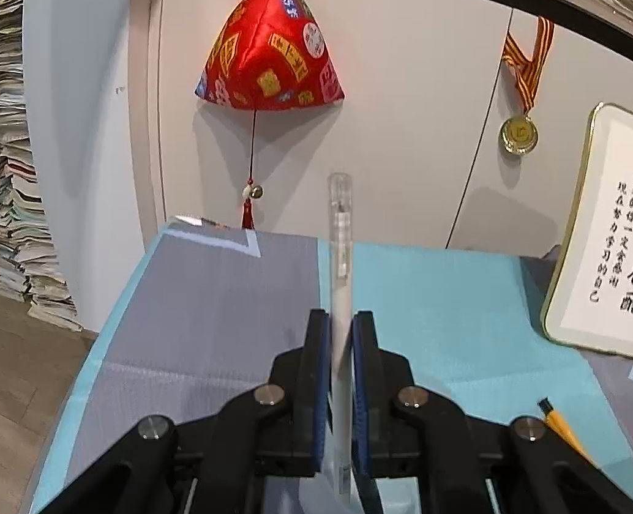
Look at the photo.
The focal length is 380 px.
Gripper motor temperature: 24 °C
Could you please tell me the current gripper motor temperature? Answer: The gripper motor temperature is 24 °C.
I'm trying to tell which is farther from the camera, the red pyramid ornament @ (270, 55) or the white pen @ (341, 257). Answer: red pyramid ornament
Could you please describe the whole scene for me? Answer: A black two-fingered gripper holds a slim, clear and white pen-like object upright over a surface covered in grey and light blue. Behind it, a red decorated ornament with a tassel and a gold medal on a striped ribbon hang against pale panels. A tall stack of papers stands at the left, and a framed sheet with dark written characters is at the right.
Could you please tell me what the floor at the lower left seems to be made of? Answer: Wood or wood-look planks
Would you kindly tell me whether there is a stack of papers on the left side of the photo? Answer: Yes, there is.
